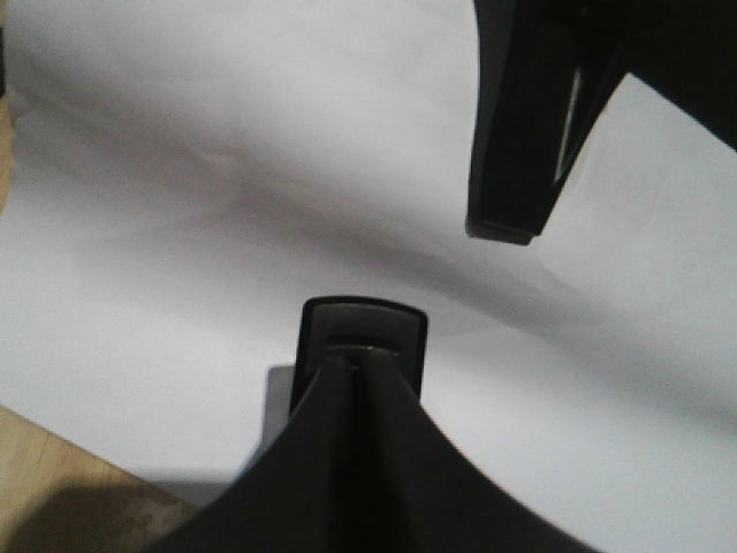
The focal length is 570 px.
Report the point-to-point distance between the paper seen at (x=230, y=174) and the surface at (x=628, y=204). [mm] Just the number.
166
Work out how far the surface at (x=537, y=149) is from the camera's viewpoint. [mm] Just the number.
159
distance camera the paper seen at (x=230, y=174)
[mm] Just the number.
221
please estimate depth for the surface at (x=302, y=406)
[mm] Just the number.
94
